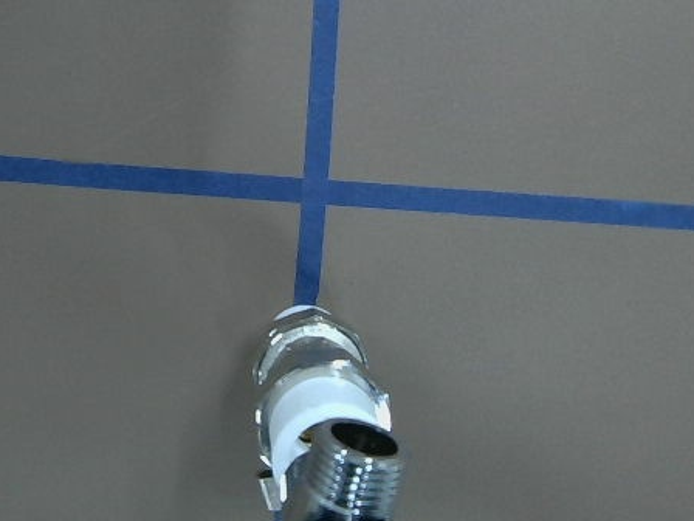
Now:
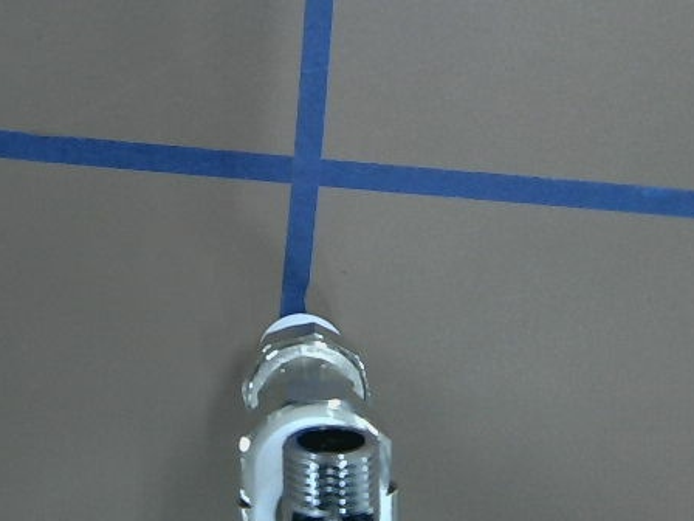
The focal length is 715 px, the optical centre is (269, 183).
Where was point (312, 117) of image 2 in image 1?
[319, 142]
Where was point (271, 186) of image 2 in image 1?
[283, 205]
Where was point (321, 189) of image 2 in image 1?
[329, 207]
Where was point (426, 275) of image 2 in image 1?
[425, 284]
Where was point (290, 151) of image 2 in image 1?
[300, 173]
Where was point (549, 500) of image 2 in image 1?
[541, 489]
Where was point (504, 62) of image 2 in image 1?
[493, 90]
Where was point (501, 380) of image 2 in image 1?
[495, 380]
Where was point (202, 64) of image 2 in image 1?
[218, 95]
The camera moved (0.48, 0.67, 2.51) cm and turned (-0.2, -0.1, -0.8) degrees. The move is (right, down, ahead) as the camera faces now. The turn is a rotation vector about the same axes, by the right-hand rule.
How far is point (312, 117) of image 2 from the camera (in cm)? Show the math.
Same point in image 1: (319, 142)
Lens distortion: small
Corrected for the turn = (319, 142) rotated by (0.2, 0.1, 0.8) degrees = (321, 140)
Parallax in y = 140 - 117 = 23 px
Pixels from centre = 140 - 183 = -43 px
Depth = (focal length * move down - pixels from centre * move ahead) / parallax = (715 * 0.67 - (-43) * 2.51) / 23 = (479.05 - (-107.93)) / 23 = 586.98 / 23 = 25.5 cm
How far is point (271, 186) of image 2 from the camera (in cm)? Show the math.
Same point in image 1: (283, 205)
Lens distortion: small
Corrected for the turn = (283, 205) rotated by (0.2, 0.1, 0.8) degrees = (284, 203)
Parallax in y = 203 - 186 = 17 px
Pixels from centre = 203 - 183 = 20 px
Depth = (focal length * move down - pixels from centre * move ahead) / parallax = (715 * 0.67 - 20 * 2.51) / 17 = (479.05 - 50.2) / 17 = 428.85 / 17 = 25.2 cm
